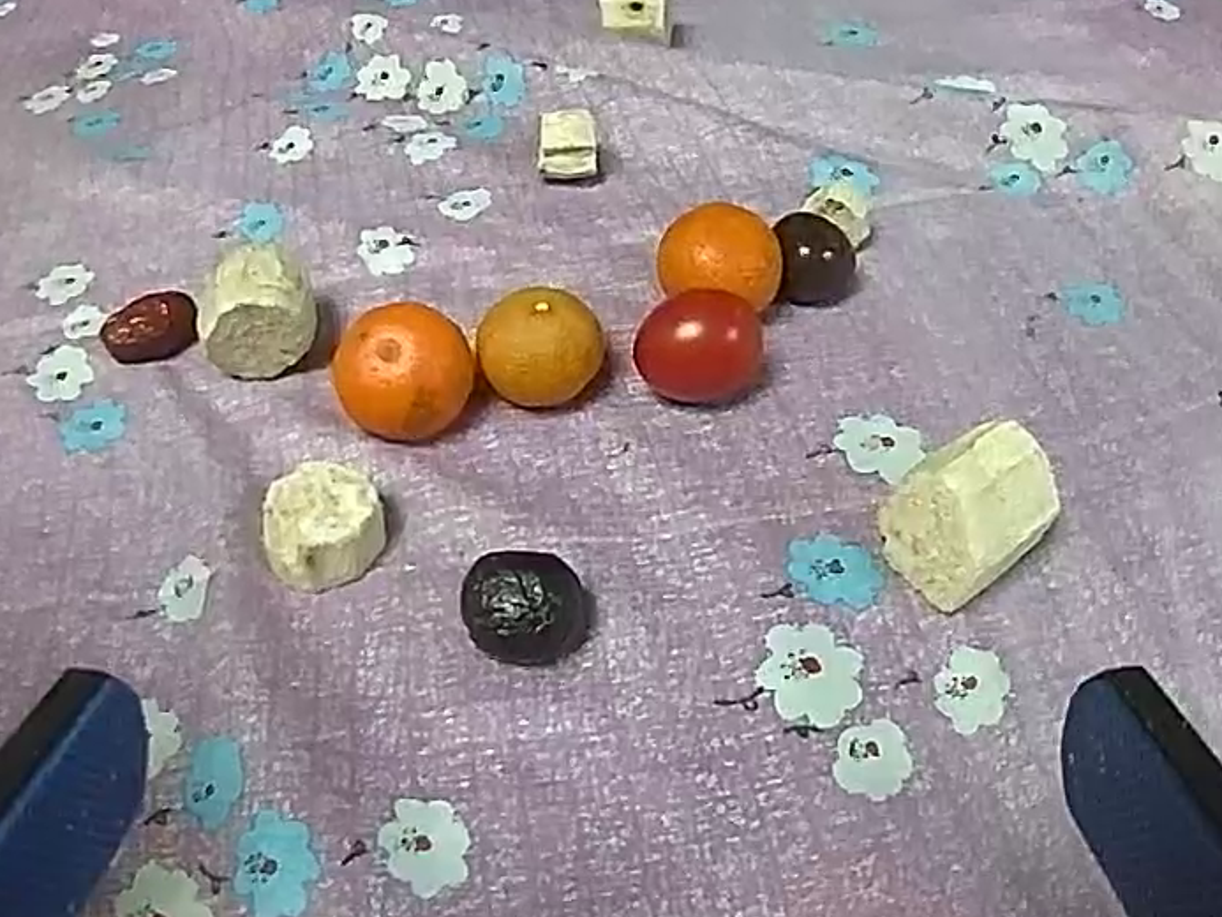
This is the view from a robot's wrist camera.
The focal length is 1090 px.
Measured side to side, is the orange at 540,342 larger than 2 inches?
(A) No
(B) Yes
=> (A)
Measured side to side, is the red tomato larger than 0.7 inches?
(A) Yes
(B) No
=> (A)
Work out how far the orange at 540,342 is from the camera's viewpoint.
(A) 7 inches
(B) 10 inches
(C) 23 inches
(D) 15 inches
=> (B)
